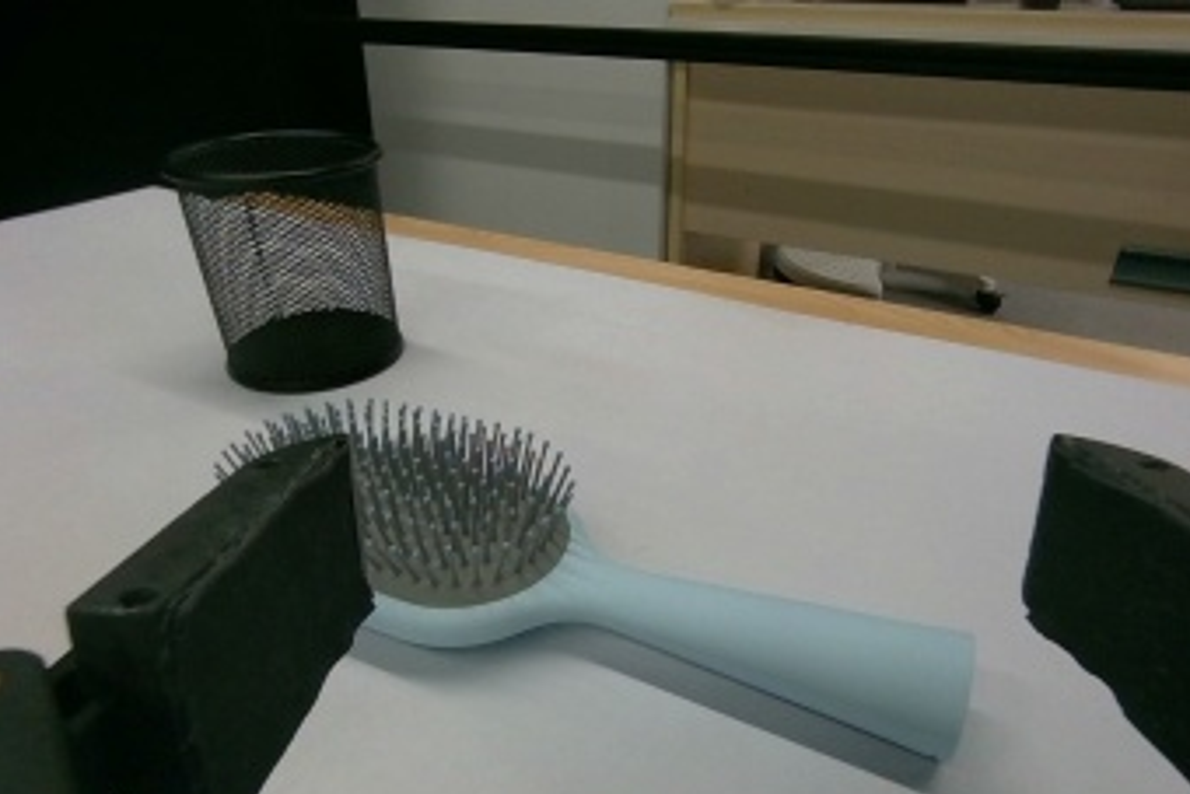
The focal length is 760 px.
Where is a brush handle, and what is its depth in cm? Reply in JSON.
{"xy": [869, 669], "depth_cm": 17.7}
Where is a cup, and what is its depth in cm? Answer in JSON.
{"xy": [278, 187], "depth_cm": 29.7}
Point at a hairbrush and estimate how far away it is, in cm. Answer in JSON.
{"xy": [488, 568], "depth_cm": 20.9}
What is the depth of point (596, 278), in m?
0.474
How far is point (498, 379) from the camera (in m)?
0.356
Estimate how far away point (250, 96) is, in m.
1.296
